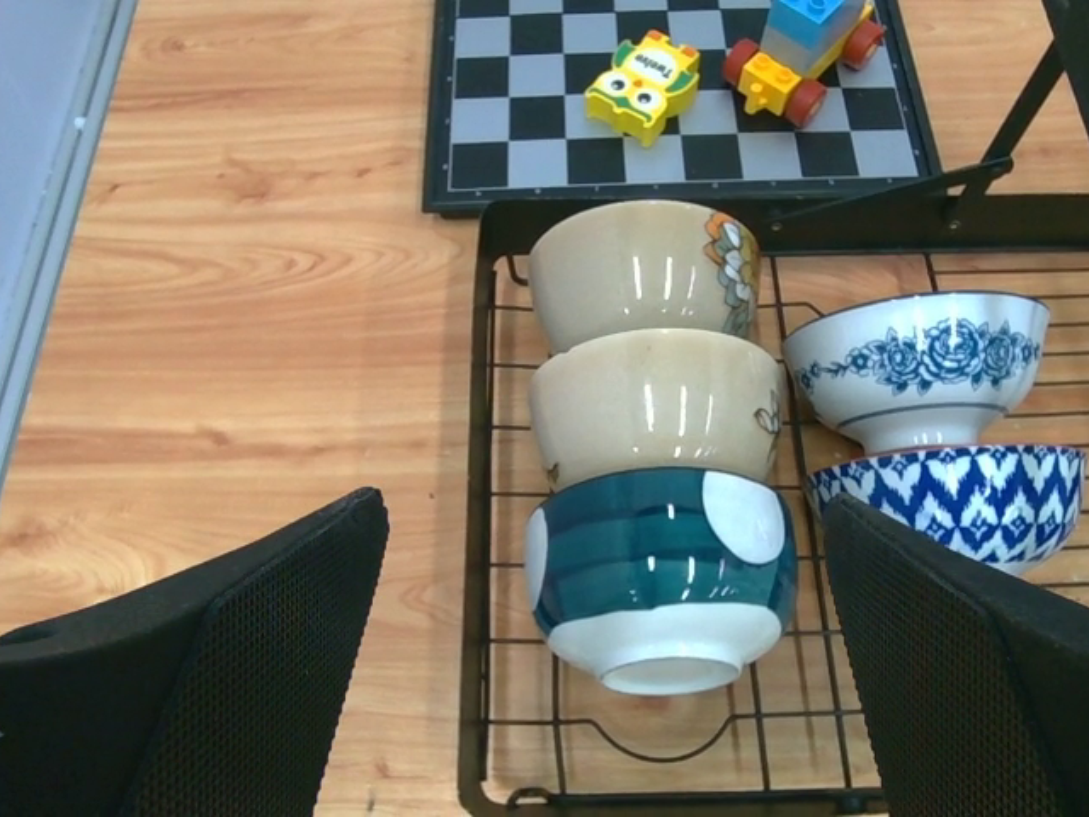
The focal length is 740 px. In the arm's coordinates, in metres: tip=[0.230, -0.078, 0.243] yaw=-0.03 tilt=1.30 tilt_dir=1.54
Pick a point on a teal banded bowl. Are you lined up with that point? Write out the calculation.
Teal banded bowl: at (662, 571)
Spot straight below the gripper: (600, 611)
Gap right in the picture ≈ 0.022 m
Gap up in the picture ≈ 0.013 m
Picture right, in the arm's axes = (cos(yaw), sin(yaw)) = (cos(-0.03), sin(-0.03)) = (1.000, -0.030)
Picture up, in the arm's axes = (-sin(yaw), cos(yaw)) = (0.030, 1.000)
Move = gap right * picture right + gap up * picture up = 0.022 * (1.000, -0.030) + 0.013 * (0.030, 1.000) = (0.022, 0.012) m
Goal = tip + move = (0.230, -0.078) + (0.022, 0.012) = (0.252, -0.066) m
Distance to move = sqrt(0.022^2 + 0.012^2) = 0.025 m
Lined up (within 0.02 m)? 0.025 >= 0.02, so no
